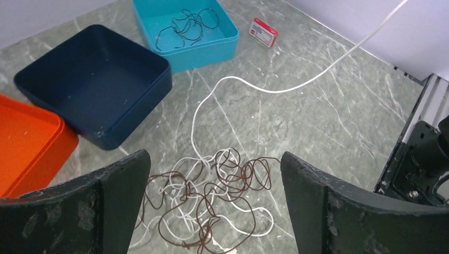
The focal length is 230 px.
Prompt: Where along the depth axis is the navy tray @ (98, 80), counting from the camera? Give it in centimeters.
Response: I'd estimate 43.7cm.

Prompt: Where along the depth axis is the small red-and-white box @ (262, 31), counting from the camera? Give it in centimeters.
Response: I'd estimate 53.5cm.

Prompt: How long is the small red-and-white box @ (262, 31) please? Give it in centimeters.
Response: Estimated 7.1cm.

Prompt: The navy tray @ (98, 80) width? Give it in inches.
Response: 7.8in, roughly.

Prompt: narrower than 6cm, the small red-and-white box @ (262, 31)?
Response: Yes

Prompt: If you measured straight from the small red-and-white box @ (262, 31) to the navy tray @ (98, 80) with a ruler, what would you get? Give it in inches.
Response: About 14.7in.

